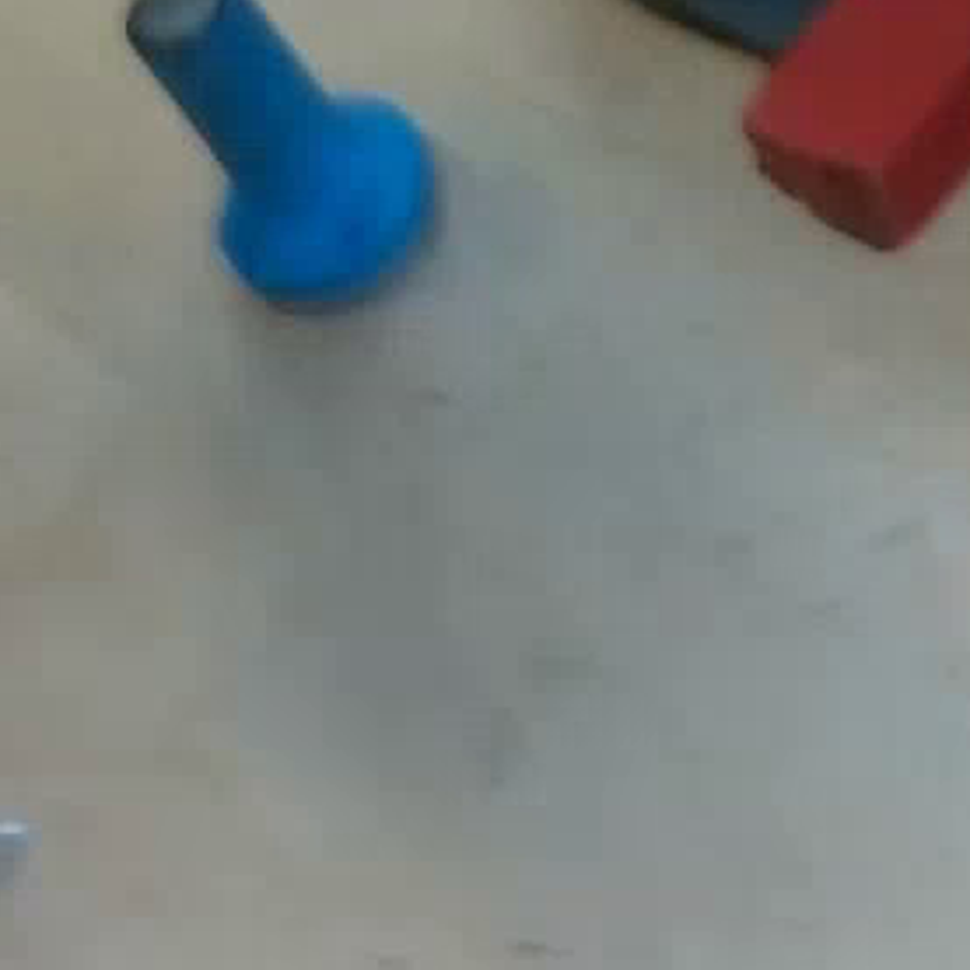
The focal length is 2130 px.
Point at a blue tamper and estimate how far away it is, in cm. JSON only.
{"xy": [330, 187], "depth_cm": 45.4}
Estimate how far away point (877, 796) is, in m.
0.370
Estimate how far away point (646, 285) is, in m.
0.440
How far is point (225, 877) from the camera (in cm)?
41.4
